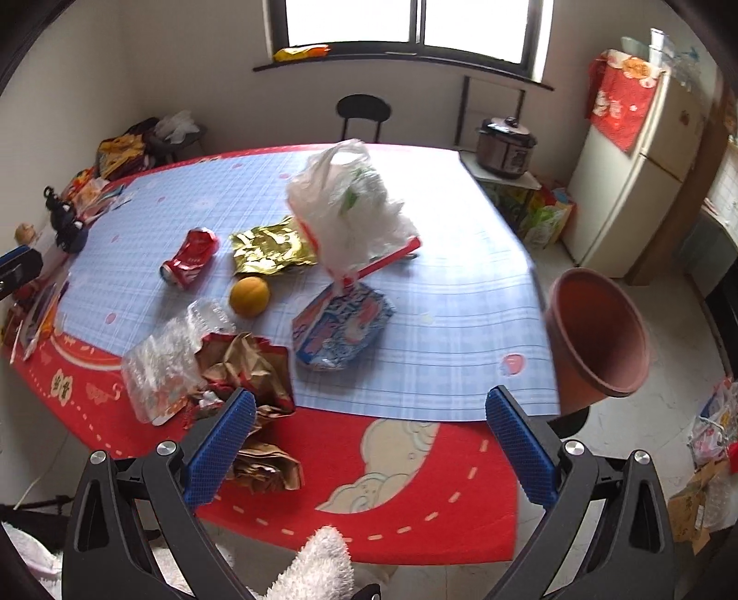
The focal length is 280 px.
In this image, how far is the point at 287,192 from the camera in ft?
0.987

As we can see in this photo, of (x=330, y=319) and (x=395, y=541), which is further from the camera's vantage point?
(x=330, y=319)

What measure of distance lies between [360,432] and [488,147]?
1.301 m

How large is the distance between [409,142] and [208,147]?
1.143 meters

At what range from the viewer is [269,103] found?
110.9 centimetres

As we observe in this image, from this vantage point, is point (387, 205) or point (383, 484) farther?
point (387, 205)

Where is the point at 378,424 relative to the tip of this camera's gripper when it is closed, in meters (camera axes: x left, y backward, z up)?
(-0.010, -0.140, -0.081)

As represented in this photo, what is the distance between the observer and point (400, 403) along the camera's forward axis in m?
0.281

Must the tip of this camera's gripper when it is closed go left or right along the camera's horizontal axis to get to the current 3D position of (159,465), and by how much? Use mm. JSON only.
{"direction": "left", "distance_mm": 59}

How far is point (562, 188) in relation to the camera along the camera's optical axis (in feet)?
4.412

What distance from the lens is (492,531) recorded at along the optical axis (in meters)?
0.192

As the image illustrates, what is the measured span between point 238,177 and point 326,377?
0.537 metres

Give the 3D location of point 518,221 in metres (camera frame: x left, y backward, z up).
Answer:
(-0.837, -1.362, 0.471)

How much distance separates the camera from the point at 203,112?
3.505 ft

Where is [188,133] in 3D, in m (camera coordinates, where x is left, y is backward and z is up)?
(0.864, -0.976, 0.840)

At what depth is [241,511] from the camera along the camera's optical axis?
21.0 centimetres

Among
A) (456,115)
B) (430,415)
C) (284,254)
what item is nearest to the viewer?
(430,415)

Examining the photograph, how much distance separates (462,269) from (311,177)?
0.764 ft

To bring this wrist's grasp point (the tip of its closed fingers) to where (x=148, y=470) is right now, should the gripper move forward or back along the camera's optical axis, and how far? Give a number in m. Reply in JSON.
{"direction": "back", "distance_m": 0.079}

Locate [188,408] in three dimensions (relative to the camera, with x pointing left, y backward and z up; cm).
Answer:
(18.0, -23.3, -10.3)

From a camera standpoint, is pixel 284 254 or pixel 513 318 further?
pixel 284 254

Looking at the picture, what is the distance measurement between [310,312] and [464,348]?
18.1 centimetres

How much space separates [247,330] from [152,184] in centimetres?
70.4

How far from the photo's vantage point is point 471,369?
0.960 feet

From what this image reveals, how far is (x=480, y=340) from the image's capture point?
0.309 meters

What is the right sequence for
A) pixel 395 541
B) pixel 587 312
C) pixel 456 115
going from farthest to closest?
pixel 456 115
pixel 587 312
pixel 395 541

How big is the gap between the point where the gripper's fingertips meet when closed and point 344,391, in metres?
0.171
